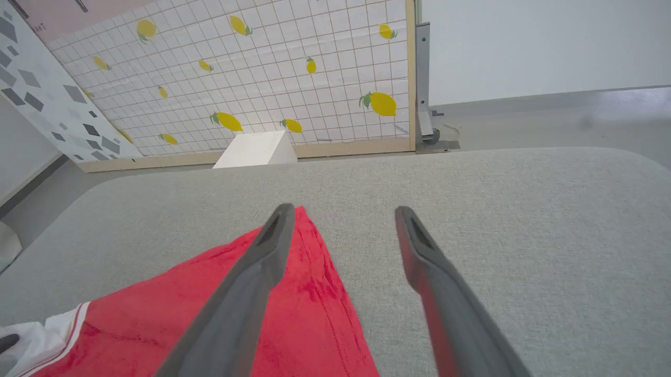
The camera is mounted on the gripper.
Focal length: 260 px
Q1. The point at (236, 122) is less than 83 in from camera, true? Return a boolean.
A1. True

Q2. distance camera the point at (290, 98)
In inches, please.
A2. 35.2

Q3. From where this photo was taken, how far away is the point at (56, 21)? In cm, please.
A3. 80.7

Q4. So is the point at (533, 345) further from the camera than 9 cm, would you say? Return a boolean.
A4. True

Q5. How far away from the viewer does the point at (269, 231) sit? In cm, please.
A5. 9.2

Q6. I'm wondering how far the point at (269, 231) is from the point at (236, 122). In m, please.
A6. 1.026

